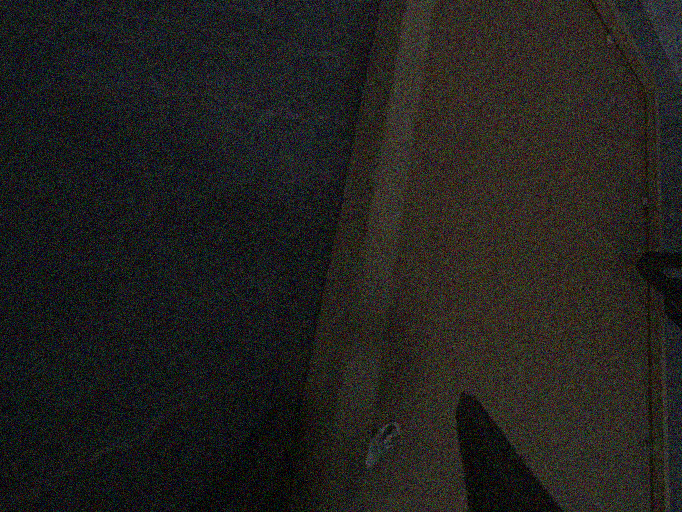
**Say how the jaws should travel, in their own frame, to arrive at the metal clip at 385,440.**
right 0.4 cm / down 2.4 cm / forward 0.5 cm

